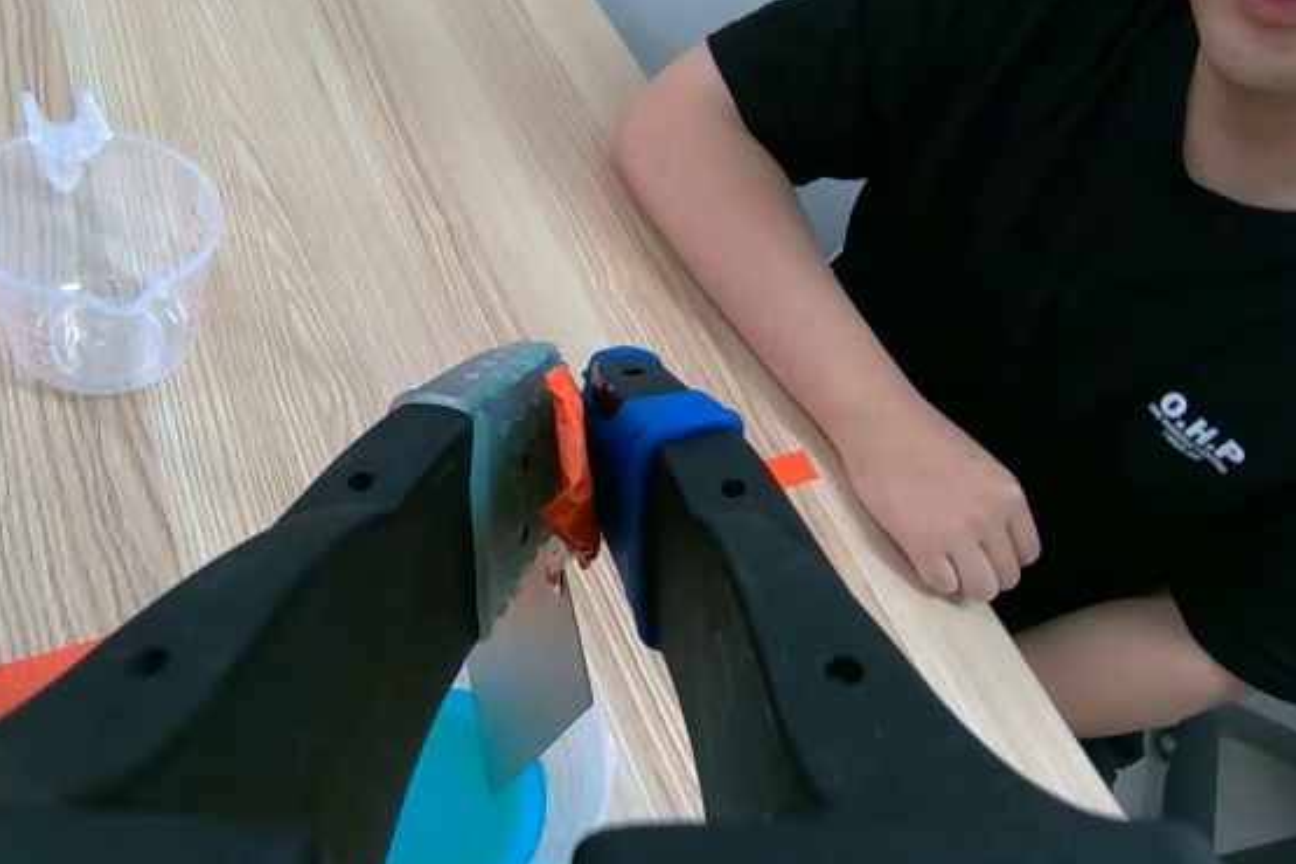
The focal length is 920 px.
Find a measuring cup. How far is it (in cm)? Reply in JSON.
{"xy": [89, 225], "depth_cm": 43.1}
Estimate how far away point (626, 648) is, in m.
0.428
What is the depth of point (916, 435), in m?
0.522
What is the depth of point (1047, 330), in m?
0.559
